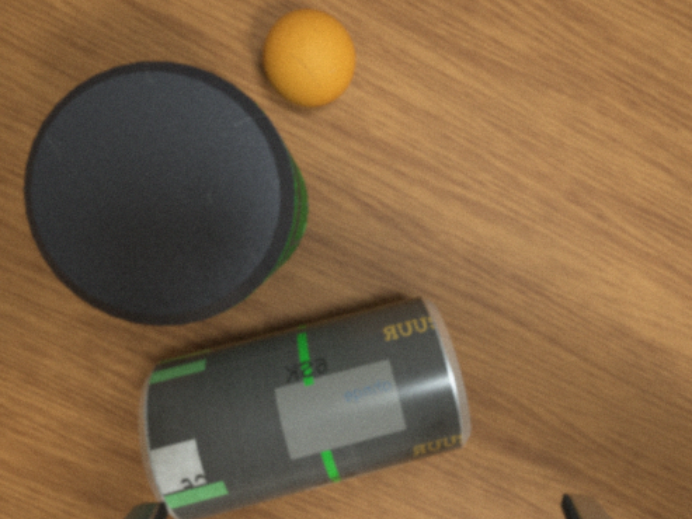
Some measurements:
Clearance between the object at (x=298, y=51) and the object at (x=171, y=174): 0.016 metres
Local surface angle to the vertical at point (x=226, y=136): 90 deg
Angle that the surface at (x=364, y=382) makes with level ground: 21 deg
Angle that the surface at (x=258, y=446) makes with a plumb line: 89 deg
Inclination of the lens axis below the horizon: 86 deg
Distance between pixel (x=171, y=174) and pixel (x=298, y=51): 0.094 metres
